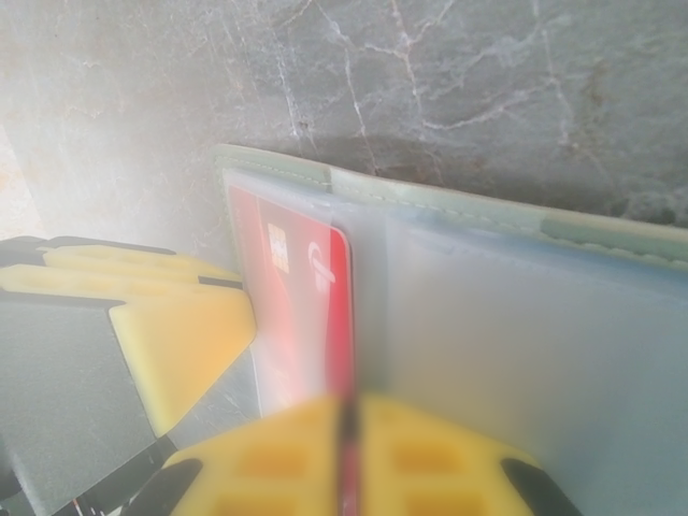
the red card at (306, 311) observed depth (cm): 10.4
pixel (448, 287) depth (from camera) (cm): 7.4
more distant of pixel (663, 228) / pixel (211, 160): pixel (211, 160)
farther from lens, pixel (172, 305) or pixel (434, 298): pixel (172, 305)
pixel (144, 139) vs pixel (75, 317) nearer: pixel (75, 317)
